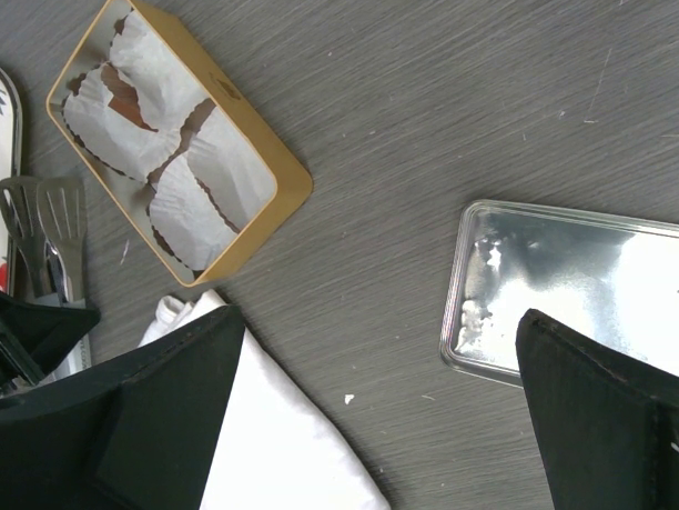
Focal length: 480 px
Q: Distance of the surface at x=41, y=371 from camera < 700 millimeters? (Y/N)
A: Y
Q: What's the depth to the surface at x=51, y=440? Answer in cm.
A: 7.0 centimeters
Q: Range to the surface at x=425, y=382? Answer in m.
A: 0.354 meters
